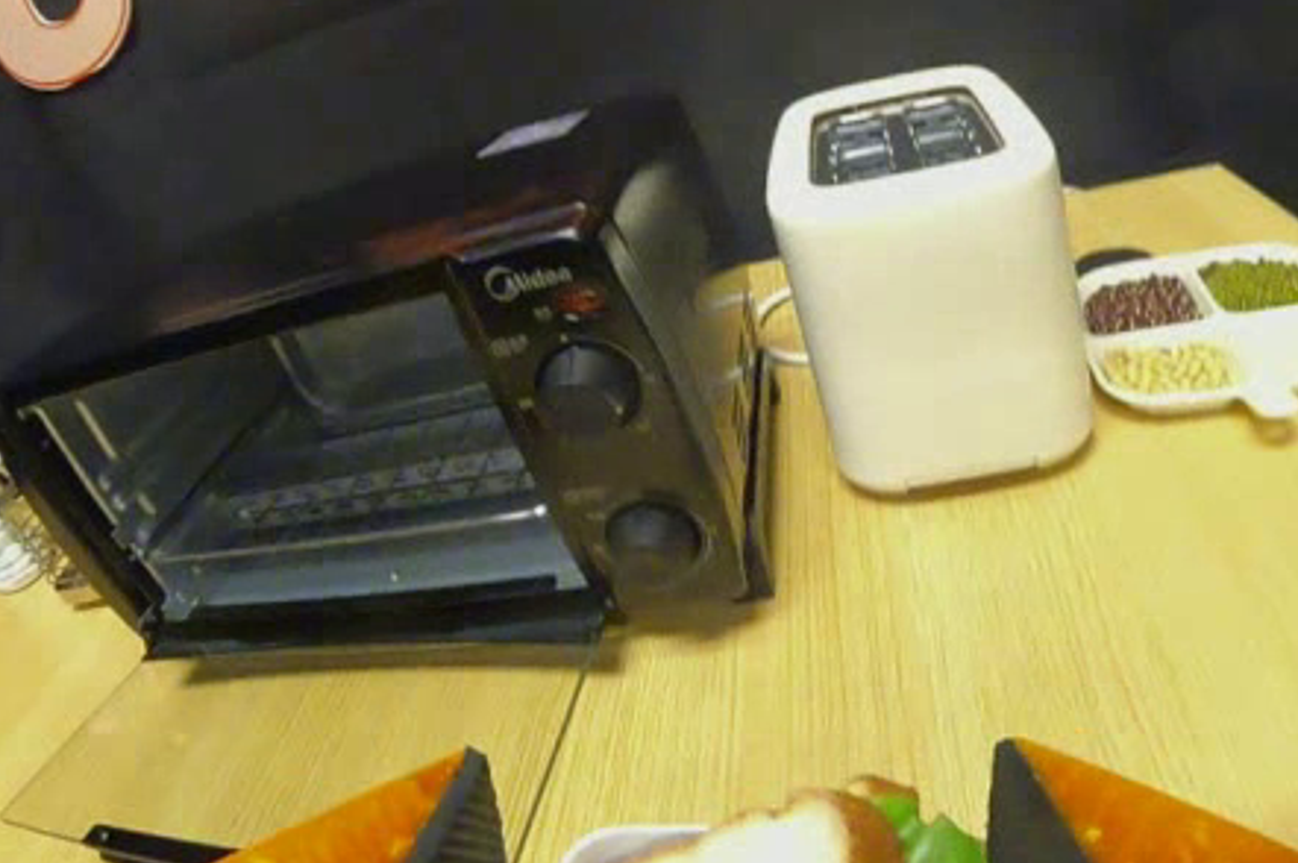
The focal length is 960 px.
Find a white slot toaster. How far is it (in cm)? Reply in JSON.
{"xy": [914, 177], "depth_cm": 35.2}
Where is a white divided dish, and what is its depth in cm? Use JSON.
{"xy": [1293, 344], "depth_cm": 40.4}
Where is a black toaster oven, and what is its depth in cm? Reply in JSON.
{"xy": [406, 432], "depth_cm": 50.7}
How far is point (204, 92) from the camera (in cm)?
76.2
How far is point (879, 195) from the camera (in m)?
0.35
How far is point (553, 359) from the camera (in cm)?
30.8
